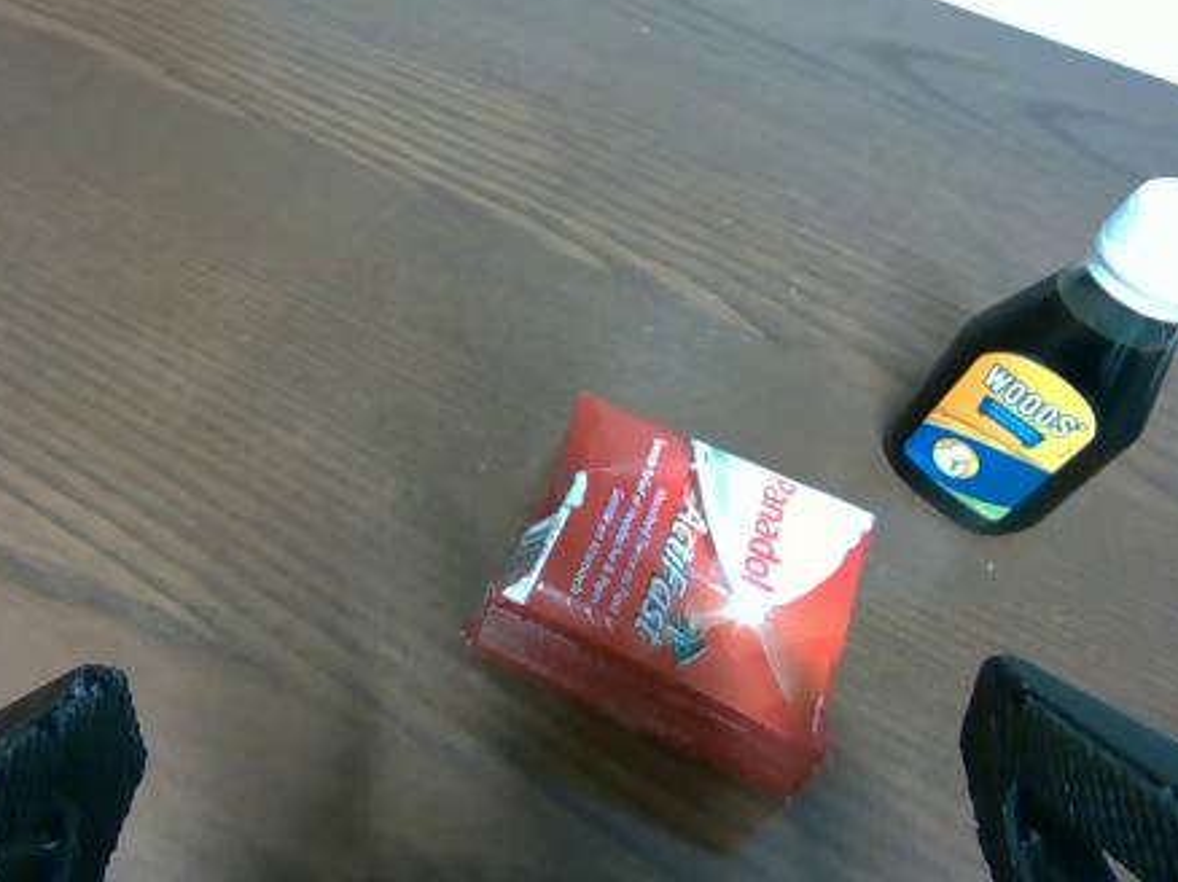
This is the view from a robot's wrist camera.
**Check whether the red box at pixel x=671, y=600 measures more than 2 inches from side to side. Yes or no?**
yes

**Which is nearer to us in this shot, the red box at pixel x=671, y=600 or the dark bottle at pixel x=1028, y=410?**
the red box

